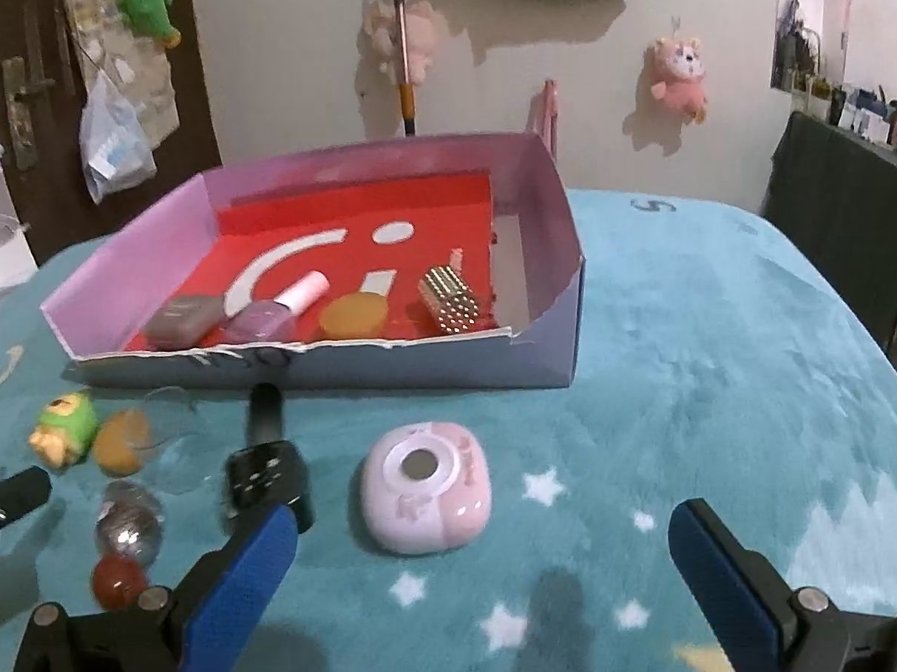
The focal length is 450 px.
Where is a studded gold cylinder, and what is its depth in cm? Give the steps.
Pixel: (444, 292)
Edge pixels: (430, 311), (469, 287)
Size in the image = sqrt((469 - 430)^2 + (311 - 287)^2) = 46 px
Physical size ≈ 2.4 cm
Depth = focal length * physical size / size in the image = 450 * 2.4 / 46 = 23.5 cm
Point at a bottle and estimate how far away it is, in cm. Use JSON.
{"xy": [264, 322], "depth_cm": 22.5}
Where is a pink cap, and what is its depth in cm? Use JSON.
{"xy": [309, 289], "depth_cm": 26.3}
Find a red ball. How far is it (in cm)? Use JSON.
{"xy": [116, 579], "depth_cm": 11.6}
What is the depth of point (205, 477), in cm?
17.8
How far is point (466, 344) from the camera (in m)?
0.182
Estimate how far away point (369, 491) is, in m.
0.150
